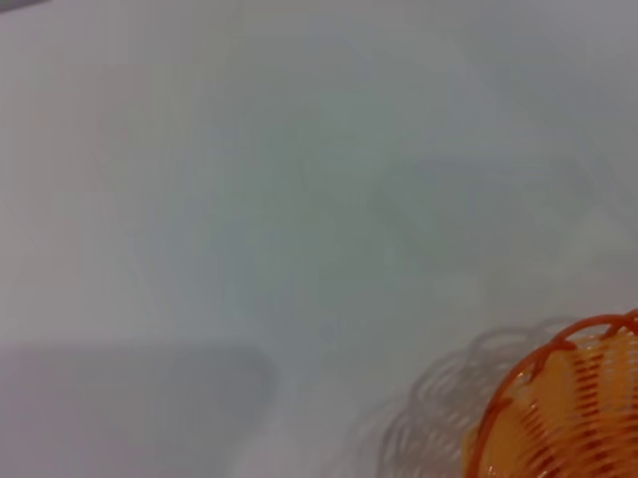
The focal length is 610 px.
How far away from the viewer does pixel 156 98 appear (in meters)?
0.267

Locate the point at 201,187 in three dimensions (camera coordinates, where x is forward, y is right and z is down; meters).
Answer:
(0.251, -0.046, -0.022)

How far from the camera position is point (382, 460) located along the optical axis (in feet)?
0.709

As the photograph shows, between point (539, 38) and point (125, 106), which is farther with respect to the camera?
point (539, 38)

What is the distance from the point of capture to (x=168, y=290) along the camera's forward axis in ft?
0.750

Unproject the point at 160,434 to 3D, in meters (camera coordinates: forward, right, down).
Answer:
(0.206, -0.051, 0.065)

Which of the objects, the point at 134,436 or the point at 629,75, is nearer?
the point at 134,436

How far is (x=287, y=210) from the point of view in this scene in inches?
10.02

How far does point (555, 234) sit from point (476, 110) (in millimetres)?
73

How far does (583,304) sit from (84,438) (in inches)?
8.05

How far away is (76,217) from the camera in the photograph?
0.769ft

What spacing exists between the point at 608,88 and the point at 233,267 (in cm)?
22.9

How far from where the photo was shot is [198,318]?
0.742ft

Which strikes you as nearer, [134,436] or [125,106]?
[134,436]

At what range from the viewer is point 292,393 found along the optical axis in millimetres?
221

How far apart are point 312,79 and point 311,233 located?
0.083 meters

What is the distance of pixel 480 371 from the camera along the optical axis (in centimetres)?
23.9
